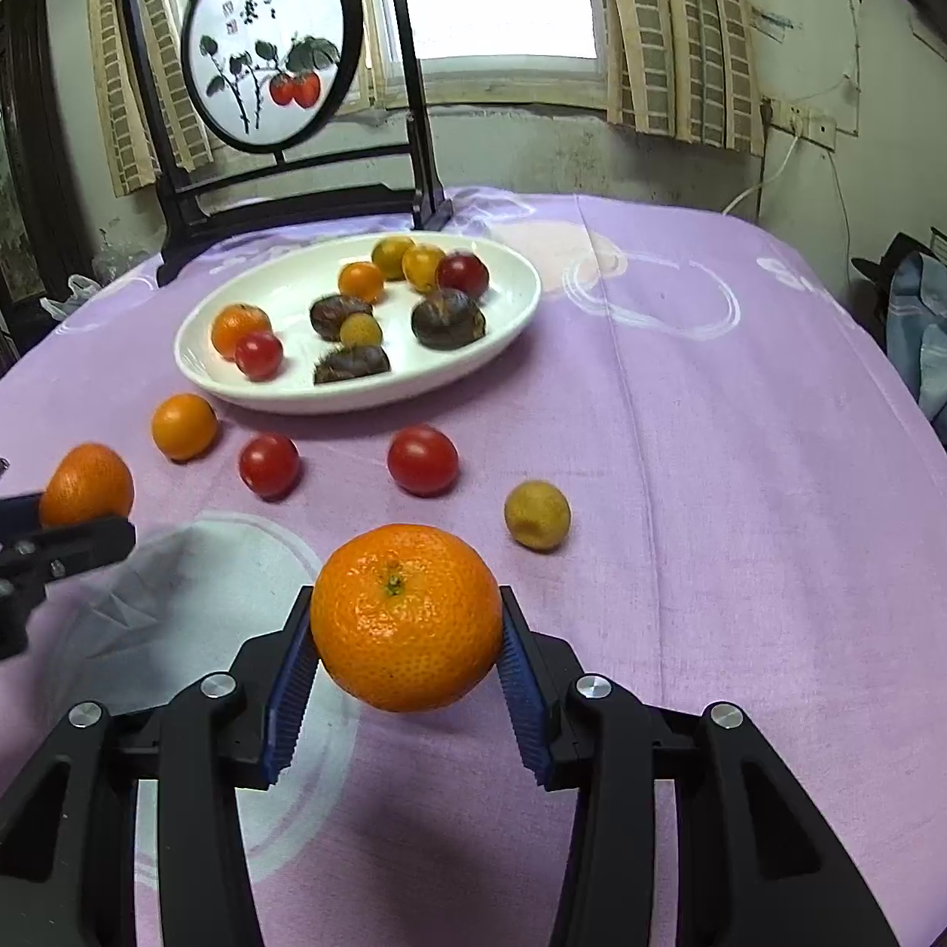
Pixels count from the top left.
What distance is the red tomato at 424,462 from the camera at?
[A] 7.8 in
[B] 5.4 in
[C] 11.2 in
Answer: A
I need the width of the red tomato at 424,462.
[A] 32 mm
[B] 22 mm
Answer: A
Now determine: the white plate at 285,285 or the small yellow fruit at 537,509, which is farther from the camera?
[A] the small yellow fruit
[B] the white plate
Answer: B
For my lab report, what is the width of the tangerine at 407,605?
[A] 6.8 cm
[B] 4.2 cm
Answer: B
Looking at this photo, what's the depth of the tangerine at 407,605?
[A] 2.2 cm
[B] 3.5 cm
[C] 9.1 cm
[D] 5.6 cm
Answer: C
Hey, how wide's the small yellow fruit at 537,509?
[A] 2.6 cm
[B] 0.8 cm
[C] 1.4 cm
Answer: A
